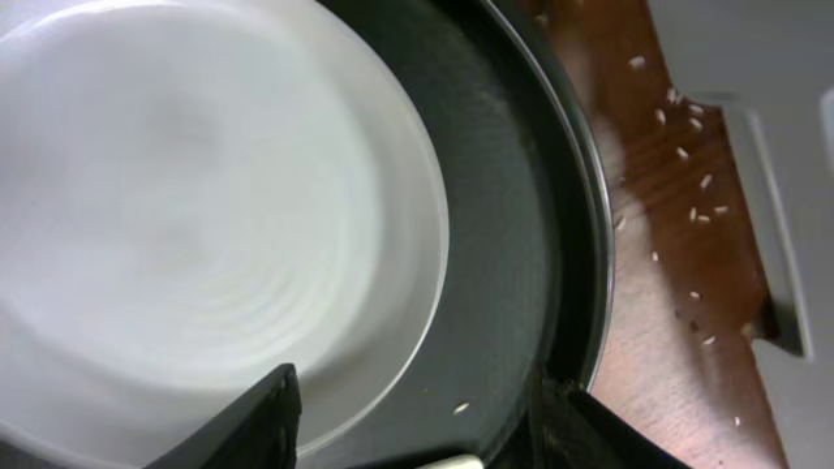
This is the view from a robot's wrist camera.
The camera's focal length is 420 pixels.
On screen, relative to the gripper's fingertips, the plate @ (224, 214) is higher.
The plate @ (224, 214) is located 11.3 centimeters from the end effector's fingertips.
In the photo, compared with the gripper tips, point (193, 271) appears higher.
